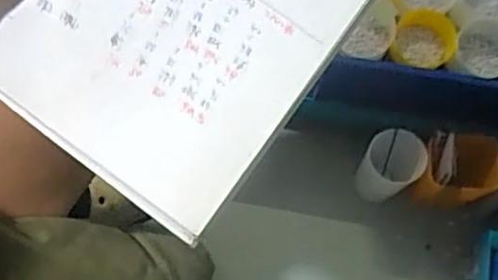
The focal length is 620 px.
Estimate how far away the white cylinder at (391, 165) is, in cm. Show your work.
Endpoints: (388, 128), (388, 200)
Actual size ≈ 8.6 cm
Size in pixels = 200 − 128 = 72 px
Distance from the camera = focal length × actual size ÷ size in pixels = 620 × 8.6 ÷ 72 = 74.1 cm
